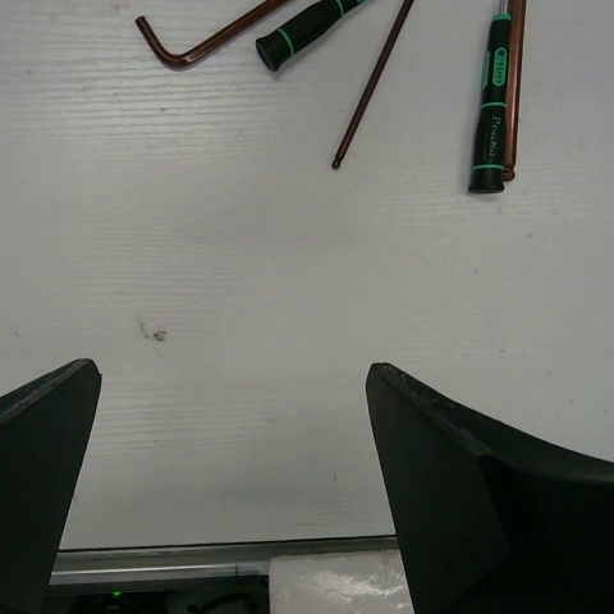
Horizontal direction the screwdriver at (x=311, y=24) must be moved in the image to align with the gripper: left.
Measured along the camera's axes, the move that sends the screwdriver at (x=311, y=24) to where the hex key at (x=248, y=19) is comes to 33 mm left, 8 mm up and 9 mm forward.
